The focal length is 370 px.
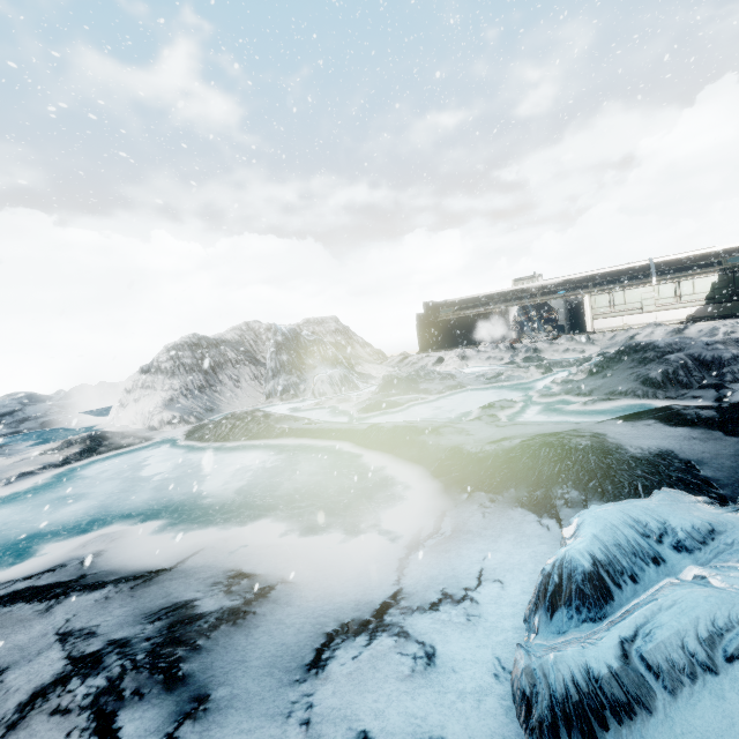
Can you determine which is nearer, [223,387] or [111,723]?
[111,723]

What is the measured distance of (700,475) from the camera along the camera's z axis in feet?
17.7

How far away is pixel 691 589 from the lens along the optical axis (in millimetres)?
2914

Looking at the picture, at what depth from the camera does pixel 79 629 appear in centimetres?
414

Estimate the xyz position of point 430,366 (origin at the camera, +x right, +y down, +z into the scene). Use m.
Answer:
(4.53, -0.22, 27.64)

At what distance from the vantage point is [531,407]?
42.9 feet

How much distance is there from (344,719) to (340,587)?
197cm

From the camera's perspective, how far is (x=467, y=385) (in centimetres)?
1816

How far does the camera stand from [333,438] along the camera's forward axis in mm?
11812

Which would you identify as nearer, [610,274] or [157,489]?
[157,489]

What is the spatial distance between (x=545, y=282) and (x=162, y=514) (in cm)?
3175

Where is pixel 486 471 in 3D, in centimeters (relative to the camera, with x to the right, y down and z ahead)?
(217, 189, 685)

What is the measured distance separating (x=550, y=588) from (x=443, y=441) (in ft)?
18.6

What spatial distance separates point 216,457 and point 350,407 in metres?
6.40

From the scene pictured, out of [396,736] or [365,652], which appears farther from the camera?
[365,652]

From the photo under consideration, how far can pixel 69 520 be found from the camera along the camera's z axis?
9.07 metres

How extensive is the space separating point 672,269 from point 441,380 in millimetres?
23051

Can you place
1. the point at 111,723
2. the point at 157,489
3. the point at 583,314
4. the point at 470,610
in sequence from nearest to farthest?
the point at 111,723
the point at 470,610
the point at 157,489
the point at 583,314

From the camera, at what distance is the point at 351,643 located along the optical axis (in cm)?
352

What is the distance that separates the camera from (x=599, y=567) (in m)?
3.39

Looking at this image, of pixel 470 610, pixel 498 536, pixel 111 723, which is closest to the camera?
pixel 111 723

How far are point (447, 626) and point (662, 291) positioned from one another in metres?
28.9

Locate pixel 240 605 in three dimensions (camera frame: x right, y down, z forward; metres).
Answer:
(-1.52, 2.79, 4.37)
